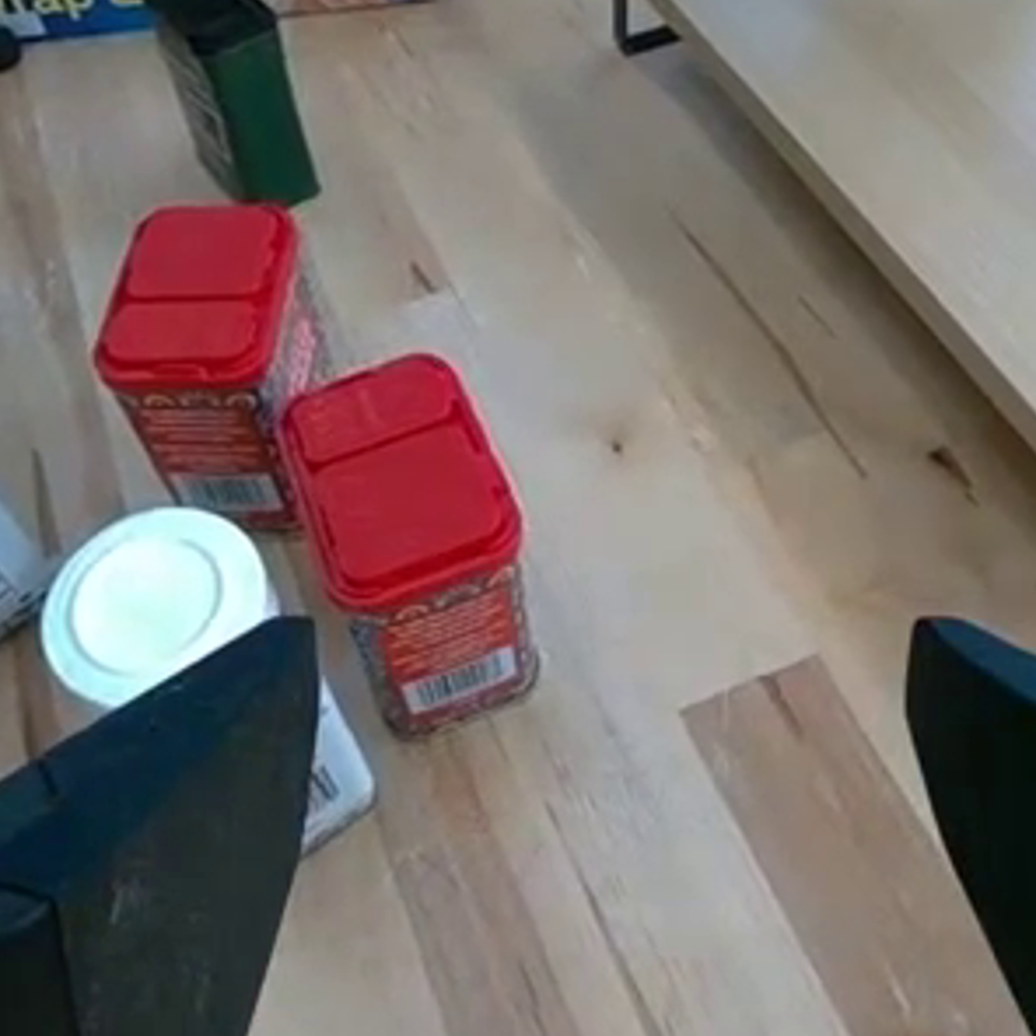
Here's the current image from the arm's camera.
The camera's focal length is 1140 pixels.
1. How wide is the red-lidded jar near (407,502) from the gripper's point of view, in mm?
46 mm
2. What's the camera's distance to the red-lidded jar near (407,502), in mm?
261 mm
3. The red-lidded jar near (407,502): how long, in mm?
94 mm
